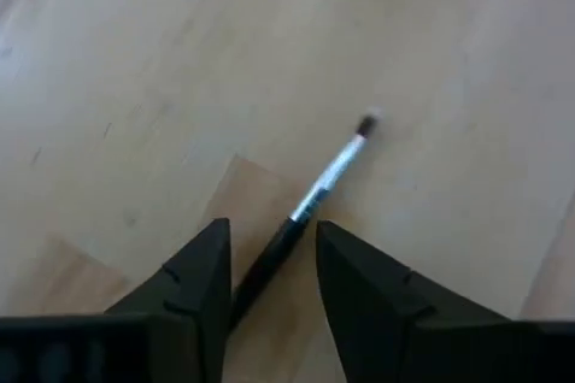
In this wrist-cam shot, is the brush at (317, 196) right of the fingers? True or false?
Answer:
true
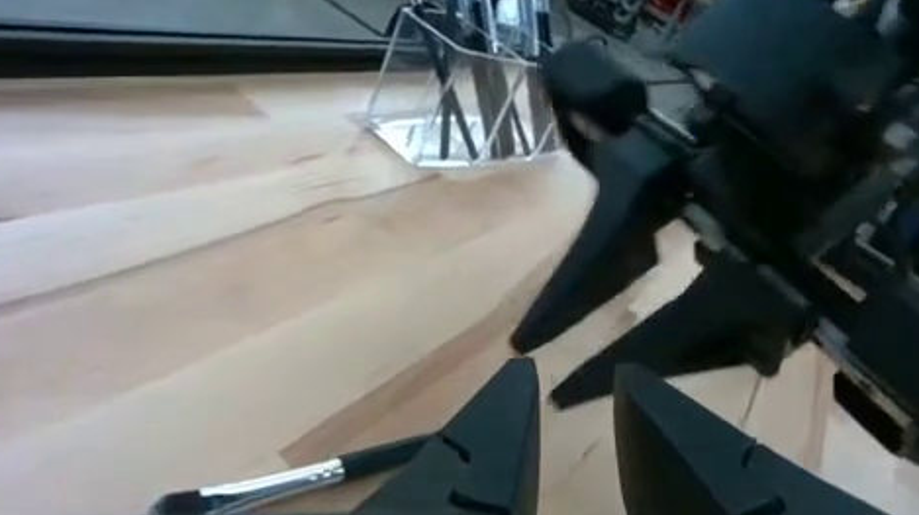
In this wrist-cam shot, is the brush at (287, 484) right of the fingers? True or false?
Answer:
false
